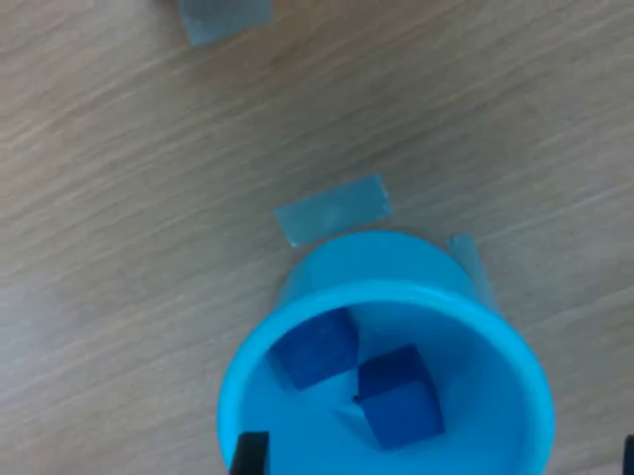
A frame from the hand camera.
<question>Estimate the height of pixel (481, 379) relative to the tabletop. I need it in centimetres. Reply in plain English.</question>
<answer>It's 3 cm up.</answer>
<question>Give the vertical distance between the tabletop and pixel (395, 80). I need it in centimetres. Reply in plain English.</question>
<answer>It's 0 cm up.</answer>
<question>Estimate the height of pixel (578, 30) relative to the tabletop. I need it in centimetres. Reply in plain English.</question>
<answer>It's 0 cm up.</answer>
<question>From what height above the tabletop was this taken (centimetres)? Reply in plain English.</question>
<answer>It's 23 cm up.</answer>
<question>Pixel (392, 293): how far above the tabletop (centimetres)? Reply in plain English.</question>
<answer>It's 7 cm up.</answer>
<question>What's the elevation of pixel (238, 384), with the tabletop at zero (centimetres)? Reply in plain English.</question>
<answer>Its height is 7 cm.</answer>
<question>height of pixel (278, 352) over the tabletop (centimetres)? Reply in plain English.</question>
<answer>Its height is 3 cm.</answer>
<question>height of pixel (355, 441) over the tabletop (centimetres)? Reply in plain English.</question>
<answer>It's 2 cm up.</answer>
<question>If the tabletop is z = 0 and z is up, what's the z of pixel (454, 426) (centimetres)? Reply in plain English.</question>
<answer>Its height is 3 cm.</answer>
